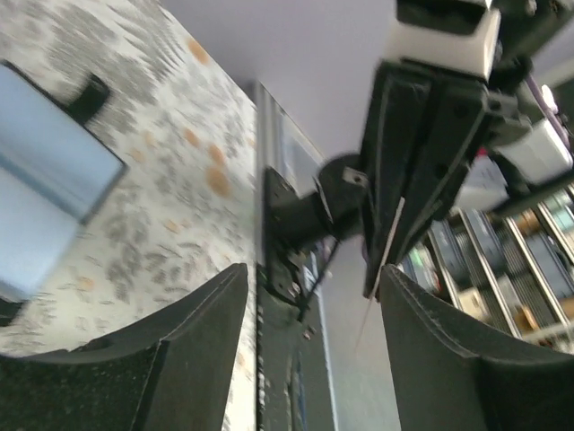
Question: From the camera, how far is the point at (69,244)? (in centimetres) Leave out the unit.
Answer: 25.9

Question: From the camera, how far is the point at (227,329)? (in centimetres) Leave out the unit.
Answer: 11.8

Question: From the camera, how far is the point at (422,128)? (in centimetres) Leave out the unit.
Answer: 20.8

